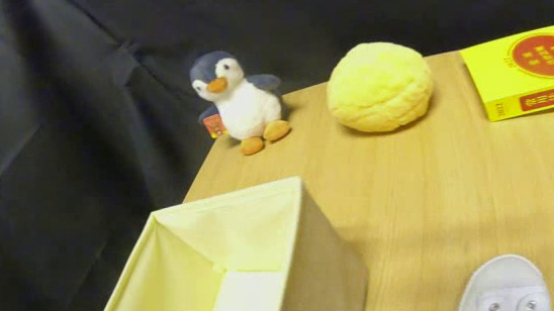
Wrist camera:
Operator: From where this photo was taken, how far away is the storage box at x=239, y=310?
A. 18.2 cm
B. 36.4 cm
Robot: B.
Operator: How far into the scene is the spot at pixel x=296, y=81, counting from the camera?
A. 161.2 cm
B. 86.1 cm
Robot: B.
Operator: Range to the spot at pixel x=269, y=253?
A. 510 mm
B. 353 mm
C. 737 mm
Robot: B.
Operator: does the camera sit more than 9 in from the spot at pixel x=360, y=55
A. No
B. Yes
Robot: B.
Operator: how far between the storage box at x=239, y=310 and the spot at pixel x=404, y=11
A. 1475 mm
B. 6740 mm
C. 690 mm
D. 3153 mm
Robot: C.
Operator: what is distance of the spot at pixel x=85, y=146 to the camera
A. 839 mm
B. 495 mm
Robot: A.
